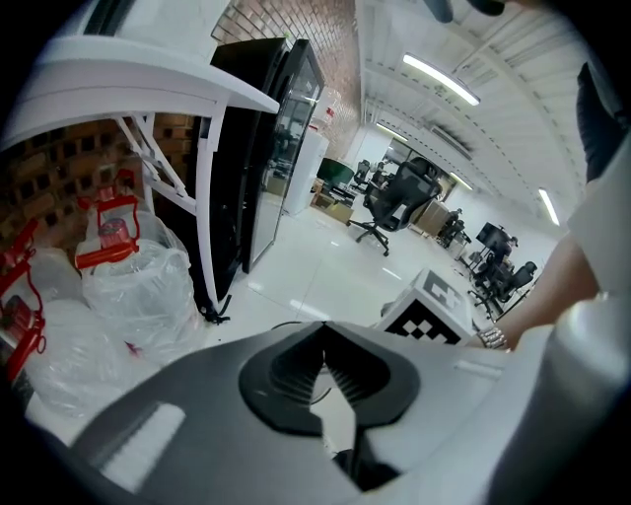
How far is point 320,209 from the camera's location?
1.966 metres

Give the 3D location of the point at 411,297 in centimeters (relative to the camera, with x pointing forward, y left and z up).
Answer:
(10.3, -7.3, -3.7)

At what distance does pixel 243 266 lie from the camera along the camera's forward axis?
2.467 ft

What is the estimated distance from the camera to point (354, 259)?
1.356m

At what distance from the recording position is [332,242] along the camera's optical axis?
1450mm

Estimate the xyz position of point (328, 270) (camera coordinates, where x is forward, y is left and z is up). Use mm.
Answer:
(1093, -80, -154)

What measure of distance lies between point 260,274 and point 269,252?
20.6 cm

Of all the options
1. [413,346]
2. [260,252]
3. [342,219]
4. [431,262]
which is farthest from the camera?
[431,262]

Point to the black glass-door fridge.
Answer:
(261, 149)

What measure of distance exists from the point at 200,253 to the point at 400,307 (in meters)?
0.472

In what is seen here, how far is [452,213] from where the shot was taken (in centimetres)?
340.0

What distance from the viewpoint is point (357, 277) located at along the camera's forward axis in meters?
1.165

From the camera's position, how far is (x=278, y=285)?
82.0cm

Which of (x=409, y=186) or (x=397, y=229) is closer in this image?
(x=409, y=186)

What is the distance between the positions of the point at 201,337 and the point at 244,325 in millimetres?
191

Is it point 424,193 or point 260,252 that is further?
point 424,193

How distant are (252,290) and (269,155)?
2.083 feet

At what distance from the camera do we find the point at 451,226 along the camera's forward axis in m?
3.596
